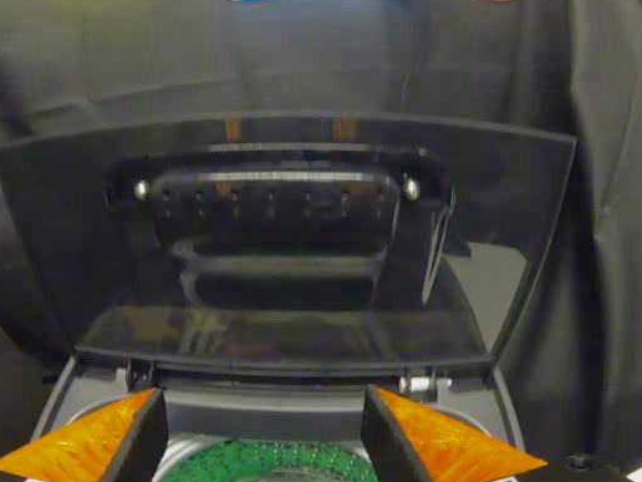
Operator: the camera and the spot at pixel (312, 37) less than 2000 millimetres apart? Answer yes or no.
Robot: Yes.
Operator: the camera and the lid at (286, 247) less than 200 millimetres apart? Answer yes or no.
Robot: No.
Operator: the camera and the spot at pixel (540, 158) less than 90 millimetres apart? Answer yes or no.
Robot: No.
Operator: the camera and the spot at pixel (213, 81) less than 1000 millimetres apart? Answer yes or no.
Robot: Yes.
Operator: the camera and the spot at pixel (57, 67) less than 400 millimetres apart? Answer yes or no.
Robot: No.
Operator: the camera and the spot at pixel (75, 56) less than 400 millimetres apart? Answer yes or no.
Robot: No.
